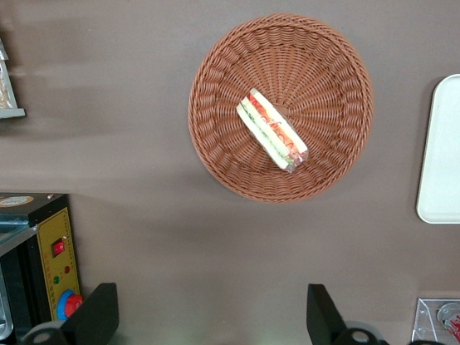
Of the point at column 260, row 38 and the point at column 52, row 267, the point at column 260, row 38 is lower.
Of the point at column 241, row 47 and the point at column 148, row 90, the point at column 241, row 47 is higher.
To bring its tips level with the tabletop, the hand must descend 43.9 centimetres.
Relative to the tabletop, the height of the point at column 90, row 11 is 0.0 centimetres.
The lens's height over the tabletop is 58.2 centimetres.
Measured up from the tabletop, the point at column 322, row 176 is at 4.0 centimetres.
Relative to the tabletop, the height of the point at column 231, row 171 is 3.2 centimetres.
